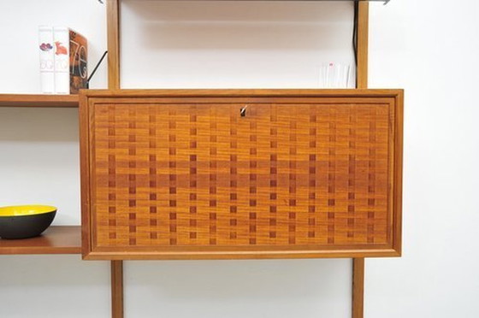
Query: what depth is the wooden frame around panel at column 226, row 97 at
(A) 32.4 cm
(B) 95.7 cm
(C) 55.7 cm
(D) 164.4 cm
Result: B
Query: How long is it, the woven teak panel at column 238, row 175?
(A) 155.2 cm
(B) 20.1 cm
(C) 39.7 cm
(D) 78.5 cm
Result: D
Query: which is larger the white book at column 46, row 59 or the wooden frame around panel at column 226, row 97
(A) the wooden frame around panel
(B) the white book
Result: A
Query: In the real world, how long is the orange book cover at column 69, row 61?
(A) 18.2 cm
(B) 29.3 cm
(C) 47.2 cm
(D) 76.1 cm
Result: A
